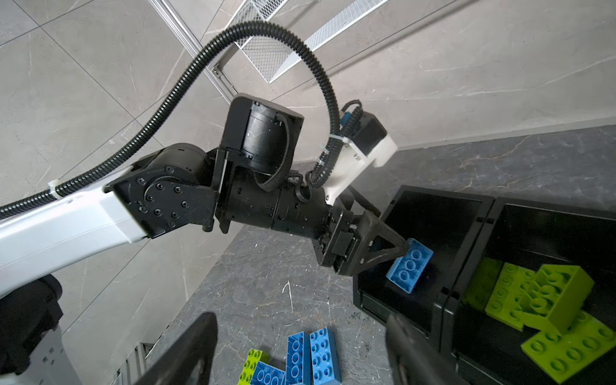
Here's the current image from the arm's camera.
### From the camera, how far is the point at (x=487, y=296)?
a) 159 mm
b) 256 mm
b) 256 mm

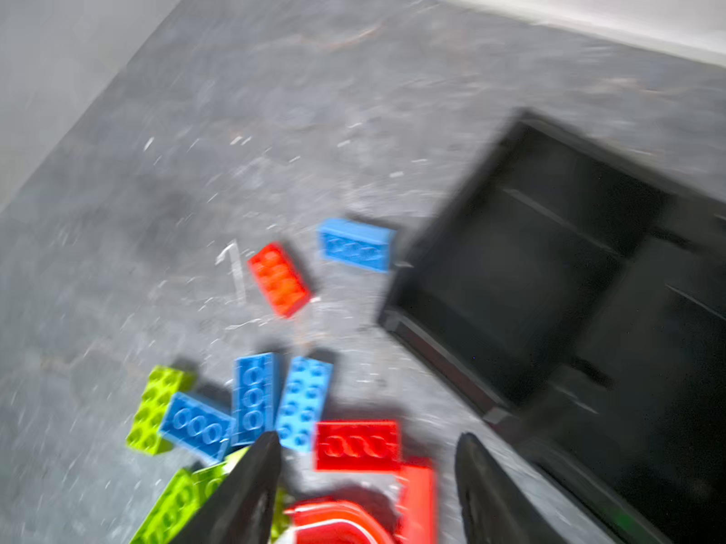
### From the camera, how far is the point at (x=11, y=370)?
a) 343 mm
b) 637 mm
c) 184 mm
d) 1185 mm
a) 343 mm

